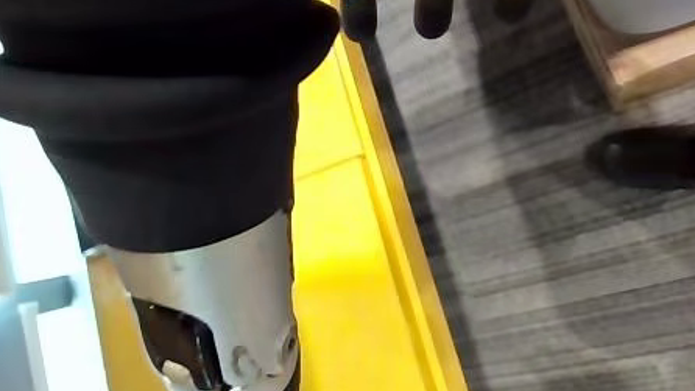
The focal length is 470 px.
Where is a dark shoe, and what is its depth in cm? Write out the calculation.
Pixel: (645, 156)
Endpoints: (654, 128), (654, 189)
Size in the image = 189 - 128 = 61 px
True size: about 6.7 cm
Distance from the camera = focal length * true size / size in the image = 470 * 6.7 / 61 = 51.6 cm
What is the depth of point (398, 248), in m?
0.438
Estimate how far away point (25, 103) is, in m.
0.051
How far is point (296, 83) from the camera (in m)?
0.061
